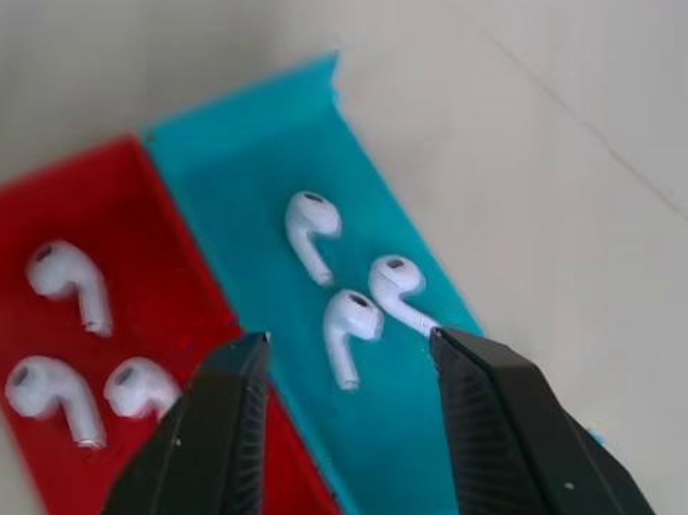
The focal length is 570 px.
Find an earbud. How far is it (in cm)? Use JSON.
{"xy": [41, 383], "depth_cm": 17.5}
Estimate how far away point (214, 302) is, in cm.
18.8
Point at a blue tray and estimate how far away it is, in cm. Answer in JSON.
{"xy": [234, 157], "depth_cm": 21.1}
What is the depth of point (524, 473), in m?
0.062
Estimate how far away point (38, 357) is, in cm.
18.0
